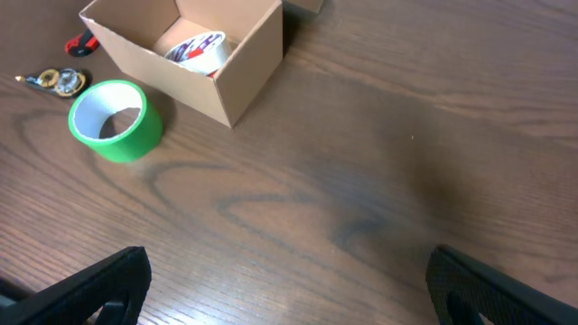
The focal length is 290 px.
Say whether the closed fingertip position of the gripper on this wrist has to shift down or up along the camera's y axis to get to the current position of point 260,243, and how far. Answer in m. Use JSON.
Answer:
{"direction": "down", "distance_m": 0.056}

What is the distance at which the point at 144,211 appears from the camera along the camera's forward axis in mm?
337

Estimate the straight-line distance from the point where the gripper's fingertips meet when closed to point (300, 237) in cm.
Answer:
23.6

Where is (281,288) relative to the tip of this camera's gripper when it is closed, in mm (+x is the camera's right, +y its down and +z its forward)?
(-5, 98, 209)

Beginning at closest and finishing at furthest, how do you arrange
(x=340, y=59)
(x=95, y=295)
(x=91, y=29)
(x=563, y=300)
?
(x=95, y=295) → (x=563, y=300) → (x=91, y=29) → (x=340, y=59)

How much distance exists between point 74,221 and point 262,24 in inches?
12.16

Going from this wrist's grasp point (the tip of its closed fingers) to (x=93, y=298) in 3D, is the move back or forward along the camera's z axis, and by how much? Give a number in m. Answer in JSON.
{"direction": "back", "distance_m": 0.024}

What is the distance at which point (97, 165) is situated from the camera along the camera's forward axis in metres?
0.360

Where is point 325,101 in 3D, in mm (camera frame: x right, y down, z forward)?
(53, -81, 396)

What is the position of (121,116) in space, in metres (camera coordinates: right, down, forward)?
(-0.219, -0.059, 0.387)

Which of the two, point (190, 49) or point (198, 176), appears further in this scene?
point (190, 49)

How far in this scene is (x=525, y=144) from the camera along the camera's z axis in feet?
1.211

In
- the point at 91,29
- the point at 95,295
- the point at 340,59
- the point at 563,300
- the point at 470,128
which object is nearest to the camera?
the point at 95,295

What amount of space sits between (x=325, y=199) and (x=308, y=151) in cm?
6.5

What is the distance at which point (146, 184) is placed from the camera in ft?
1.149

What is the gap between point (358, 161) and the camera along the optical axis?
0.362 meters

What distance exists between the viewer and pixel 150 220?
13.09 inches

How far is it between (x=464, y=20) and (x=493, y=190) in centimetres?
28.3

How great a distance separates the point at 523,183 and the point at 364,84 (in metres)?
0.229

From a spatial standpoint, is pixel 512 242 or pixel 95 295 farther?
pixel 512 242

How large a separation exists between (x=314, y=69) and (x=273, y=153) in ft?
0.474

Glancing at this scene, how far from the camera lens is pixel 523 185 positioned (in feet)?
1.140

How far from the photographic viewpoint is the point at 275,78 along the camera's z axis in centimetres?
41.2

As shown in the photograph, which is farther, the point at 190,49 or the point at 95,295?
the point at 190,49

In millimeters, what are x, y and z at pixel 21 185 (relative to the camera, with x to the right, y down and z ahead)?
(-320, 29, 350)

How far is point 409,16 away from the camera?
1.512ft
